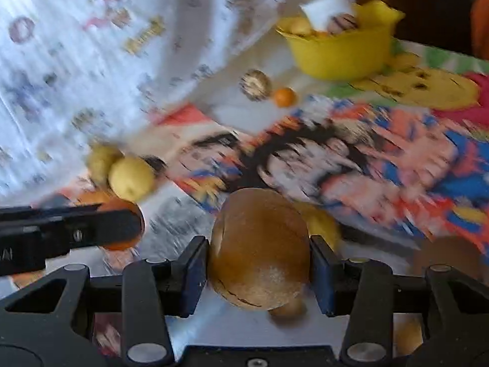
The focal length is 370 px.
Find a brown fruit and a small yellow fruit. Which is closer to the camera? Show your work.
Brown fruit: at (260, 235), depth: about 11.9 cm
Small yellow fruit: at (132, 179), depth: about 42.7 cm
Compare the depths: 11.9 < 42.7
Answer: brown fruit
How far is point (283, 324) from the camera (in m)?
0.27
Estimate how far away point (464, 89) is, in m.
0.50
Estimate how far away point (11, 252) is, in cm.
12.0
